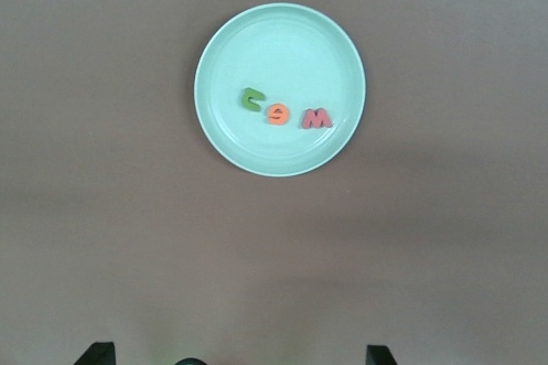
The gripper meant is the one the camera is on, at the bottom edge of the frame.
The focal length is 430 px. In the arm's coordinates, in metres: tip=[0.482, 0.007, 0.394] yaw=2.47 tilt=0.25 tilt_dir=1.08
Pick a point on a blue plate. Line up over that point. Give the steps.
Blue plate: at (286, 52)
Where the gripper would land: (246, 135)
Gap right in the picture ≈ 0.049 m
Gap up in the picture ≈ 0.098 m
Picture right, in the arm's axes = (cos(yaw), sin(yaw)) = (cos(2.47), sin(2.47)) = (-0.783, 0.622)
Picture up, in the arm's axes = (-sin(yaw), cos(yaw)) = (-0.622, -0.783)
Move = gap right × picture right + gap up × picture up = 0.049 × (-0.783, 0.622) + 0.098 × (-0.622, -0.783) = (-0.099, -0.046) m
Target = tip + move = (0.482, 0.007) + (-0.099, -0.046) = (0.383, -0.039) m
Length of the move = √((-0.099)² + (-0.046)²) = 0.109 m
Lined up before moving (within 0.02 m)? 0.109 ≥ 0.02, so no
